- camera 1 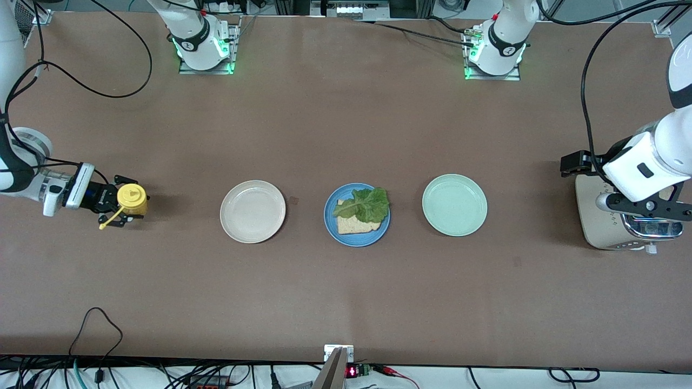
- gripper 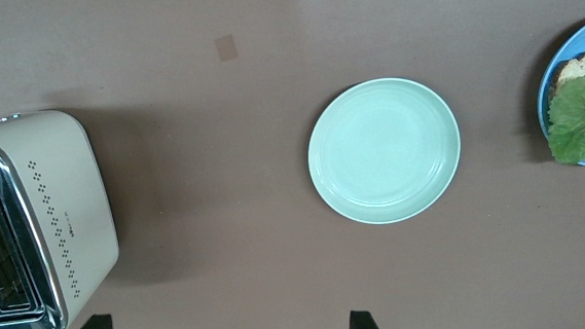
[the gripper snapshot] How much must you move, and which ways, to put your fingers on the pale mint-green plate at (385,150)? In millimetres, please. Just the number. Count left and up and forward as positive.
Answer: (-180, 57, 381)
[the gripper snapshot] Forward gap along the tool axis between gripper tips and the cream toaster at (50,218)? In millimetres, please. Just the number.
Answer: 263
